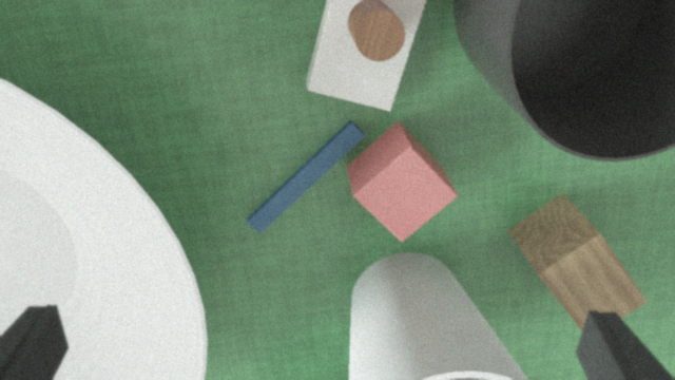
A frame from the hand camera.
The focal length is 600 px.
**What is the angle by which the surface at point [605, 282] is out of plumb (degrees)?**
90°

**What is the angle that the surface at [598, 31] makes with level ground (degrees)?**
0°

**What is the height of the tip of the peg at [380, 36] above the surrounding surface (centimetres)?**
3 cm

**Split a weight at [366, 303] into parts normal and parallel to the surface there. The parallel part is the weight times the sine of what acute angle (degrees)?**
83°

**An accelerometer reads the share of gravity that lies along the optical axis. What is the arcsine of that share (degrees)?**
64°

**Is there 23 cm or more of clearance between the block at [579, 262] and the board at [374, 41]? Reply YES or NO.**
NO

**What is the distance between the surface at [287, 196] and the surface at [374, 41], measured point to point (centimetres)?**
10 cm

